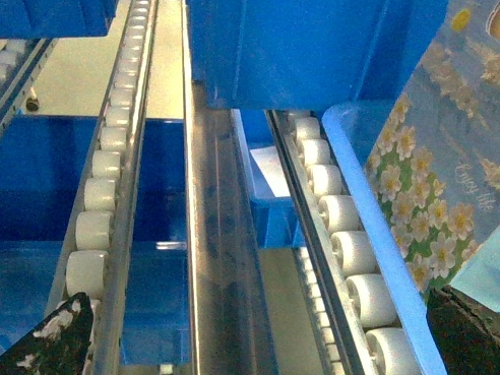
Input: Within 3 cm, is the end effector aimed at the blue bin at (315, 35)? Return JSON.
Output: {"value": false}
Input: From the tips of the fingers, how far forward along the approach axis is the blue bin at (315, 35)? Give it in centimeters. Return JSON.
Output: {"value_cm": 24.9}
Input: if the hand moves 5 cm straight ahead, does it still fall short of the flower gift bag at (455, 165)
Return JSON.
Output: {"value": true}
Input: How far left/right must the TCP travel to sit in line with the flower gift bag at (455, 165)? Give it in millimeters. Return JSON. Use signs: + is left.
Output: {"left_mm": -106}
